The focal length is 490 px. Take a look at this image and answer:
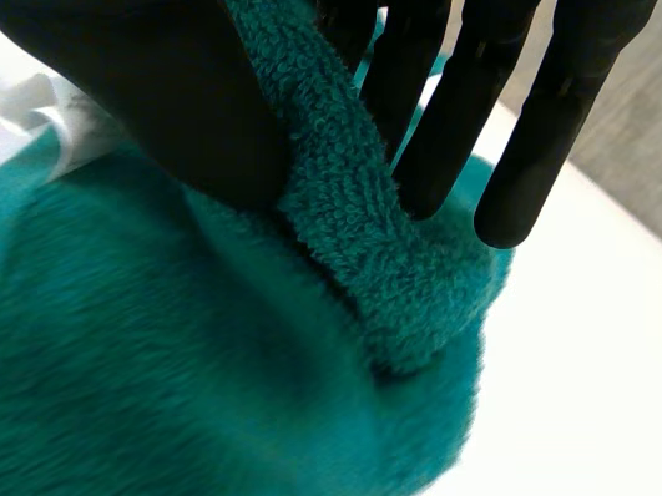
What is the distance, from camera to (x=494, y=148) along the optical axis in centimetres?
48.4

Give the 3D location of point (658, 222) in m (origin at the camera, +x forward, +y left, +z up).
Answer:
(0.607, -0.420, 0.033)

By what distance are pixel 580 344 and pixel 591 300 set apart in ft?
0.220

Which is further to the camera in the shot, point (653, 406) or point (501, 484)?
point (653, 406)

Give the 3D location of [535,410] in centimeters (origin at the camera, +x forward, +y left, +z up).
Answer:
(20.6, -8.7, -6.9)

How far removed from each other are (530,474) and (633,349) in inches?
6.79

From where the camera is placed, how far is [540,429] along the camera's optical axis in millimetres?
199

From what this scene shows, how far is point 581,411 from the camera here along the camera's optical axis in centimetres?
22.2

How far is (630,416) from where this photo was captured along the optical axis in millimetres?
242

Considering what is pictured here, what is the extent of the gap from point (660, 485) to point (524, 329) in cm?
8.7

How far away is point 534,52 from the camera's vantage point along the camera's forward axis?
0.673 m

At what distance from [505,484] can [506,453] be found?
14 mm

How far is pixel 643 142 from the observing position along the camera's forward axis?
0.604 metres

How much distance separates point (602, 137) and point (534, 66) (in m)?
0.140

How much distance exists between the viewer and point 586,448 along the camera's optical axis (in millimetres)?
205

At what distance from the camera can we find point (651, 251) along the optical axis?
53.1cm

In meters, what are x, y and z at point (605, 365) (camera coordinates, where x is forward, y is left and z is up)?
(0.267, -0.152, -0.065)

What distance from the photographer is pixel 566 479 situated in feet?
0.607

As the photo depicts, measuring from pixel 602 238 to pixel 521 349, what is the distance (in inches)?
10.95
